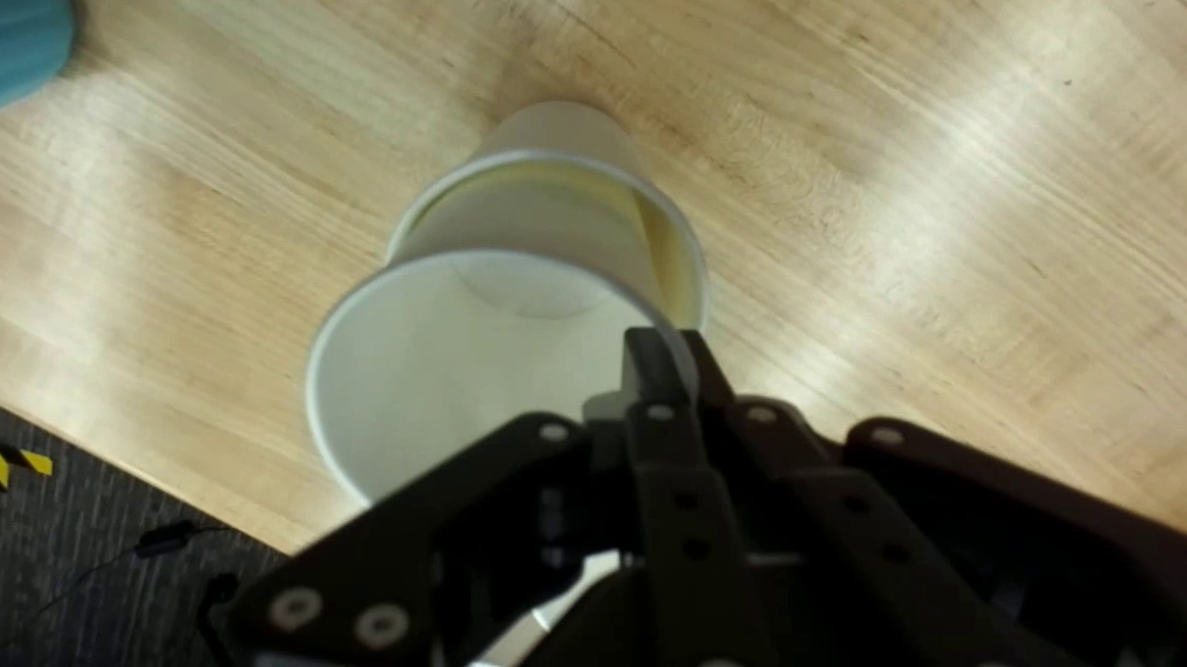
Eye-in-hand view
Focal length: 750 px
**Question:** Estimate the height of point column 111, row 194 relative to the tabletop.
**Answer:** 0.0 in

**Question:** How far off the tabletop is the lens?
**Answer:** 9.7 in

